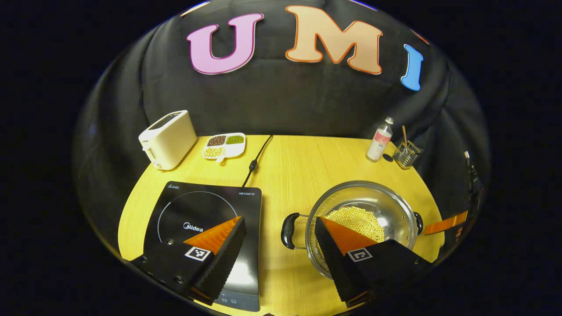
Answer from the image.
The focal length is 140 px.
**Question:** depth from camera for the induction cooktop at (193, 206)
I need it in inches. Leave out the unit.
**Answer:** 9.3

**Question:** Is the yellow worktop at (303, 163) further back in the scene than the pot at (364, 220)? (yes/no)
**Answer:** Yes.

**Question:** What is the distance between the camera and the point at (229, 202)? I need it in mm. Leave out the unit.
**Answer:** 258

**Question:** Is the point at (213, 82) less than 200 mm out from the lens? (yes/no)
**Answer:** No.

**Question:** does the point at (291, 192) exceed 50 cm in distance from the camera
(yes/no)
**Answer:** No.

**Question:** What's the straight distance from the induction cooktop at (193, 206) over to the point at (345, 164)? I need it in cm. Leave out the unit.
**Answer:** 43.2

